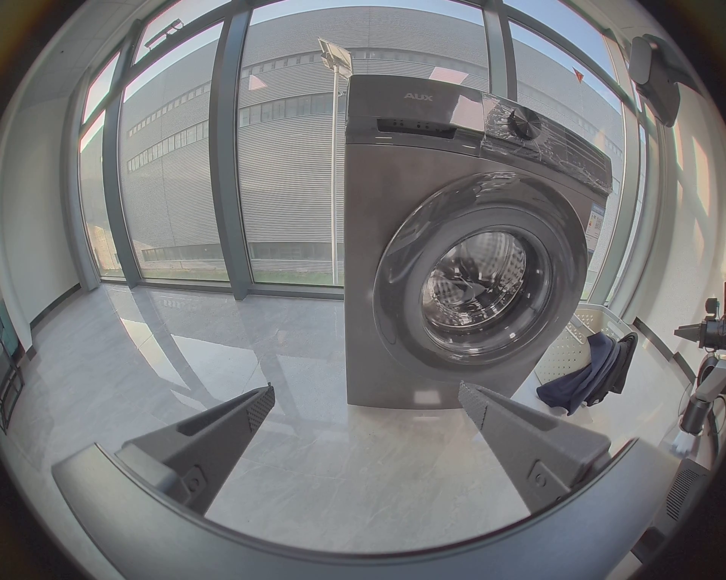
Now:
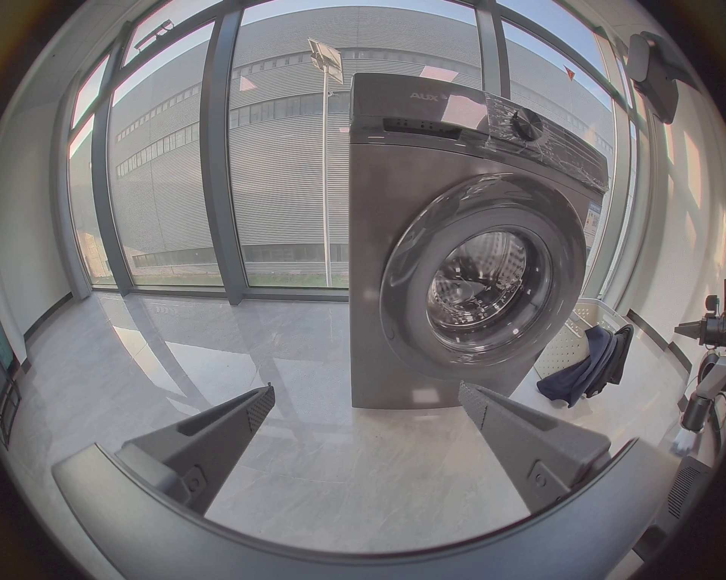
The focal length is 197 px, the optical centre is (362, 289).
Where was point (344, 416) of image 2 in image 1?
[339, 413]
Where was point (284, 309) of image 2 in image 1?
[288, 306]
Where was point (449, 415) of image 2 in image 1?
[445, 417]
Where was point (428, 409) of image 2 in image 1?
[424, 410]
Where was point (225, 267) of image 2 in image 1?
[231, 263]
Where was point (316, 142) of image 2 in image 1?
[326, 141]
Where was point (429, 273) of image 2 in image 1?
[424, 273]
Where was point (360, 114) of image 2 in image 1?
[355, 115]
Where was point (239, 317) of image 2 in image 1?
[244, 312]
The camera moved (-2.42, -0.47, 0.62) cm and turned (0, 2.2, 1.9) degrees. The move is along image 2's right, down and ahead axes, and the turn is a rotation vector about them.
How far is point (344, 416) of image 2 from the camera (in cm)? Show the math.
Same point in image 1: (339, 413)
Lens distortion: too large to triangulate
Depth by eye ≈ 57.5 cm
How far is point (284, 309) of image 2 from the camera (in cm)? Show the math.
Same point in image 1: (288, 306)
Lens distortion: small
Corrected for the turn = (288, 306) rotated by (0, -2.2, -1.9) degrees = (280, 309)
Shift in x = 280 - 284 = -4 px, too small to triangulate
Depth by eye ≈ 110.9 cm
